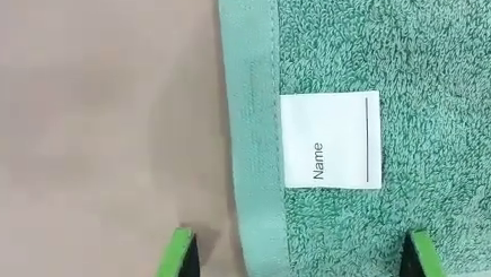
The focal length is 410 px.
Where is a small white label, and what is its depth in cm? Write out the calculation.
Pixel: (330, 129)
Edge pixels: (282, 143), (379, 139)
Span in the image = √((379 - 282)² + (143 - 139)²) = 97 px
Real span ≈ 3.2 cm
Distance from the camera = focal length · real span / span in the image = 410 · 3.2 / 97 = 13.5 cm
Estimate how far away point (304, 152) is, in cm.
13.4
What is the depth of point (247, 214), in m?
0.140
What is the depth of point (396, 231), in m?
0.142
